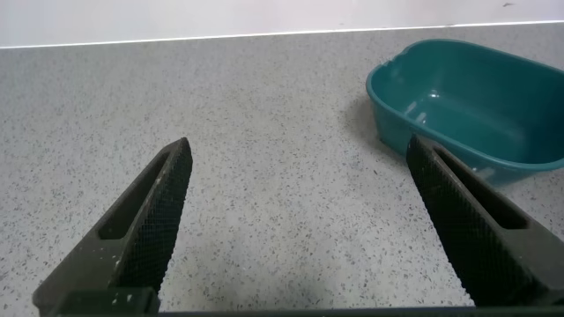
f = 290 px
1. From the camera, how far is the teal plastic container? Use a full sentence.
The camera is separated from the teal plastic container by 37.4 cm.
